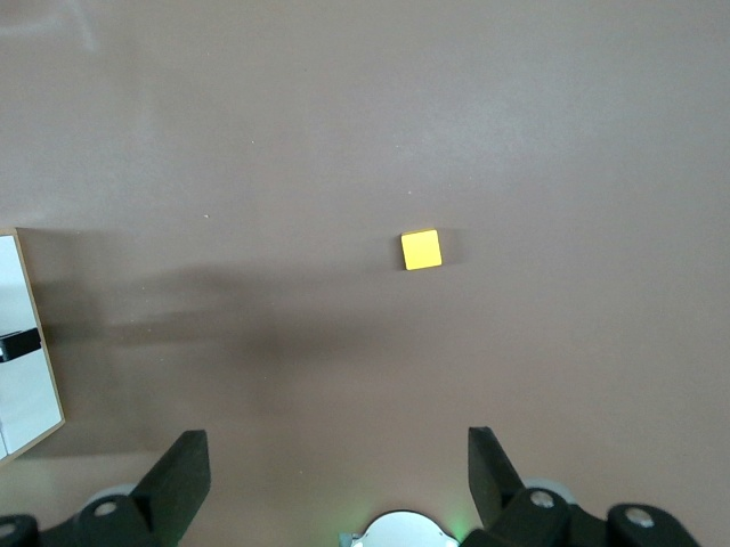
The range from the camera to the spot at pixel column 544, row 137 is 0.615 m.
The camera sees the spot at pixel column 635, row 261 at a depth of 0.633 m.
The camera depth at the spot at pixel column 325, row 162 is 0.651 m.
The spot at pixel column 601, row 230 lies at roughly 0.630 m from the camera.
The distance of the spot at pixel column 601, row 230 from the spot at pixel column 325, row 162 is about 0.412 m.
Comparing how far the spot at pixel column 299, row 419 and the spot at pixel column 470, row 146 are from the camera, the nearer is the spot at pixel column 470, row 146.
Seen from the camera, the spot at pixel column 400, row 394 lies at a depth of 0.707 m.
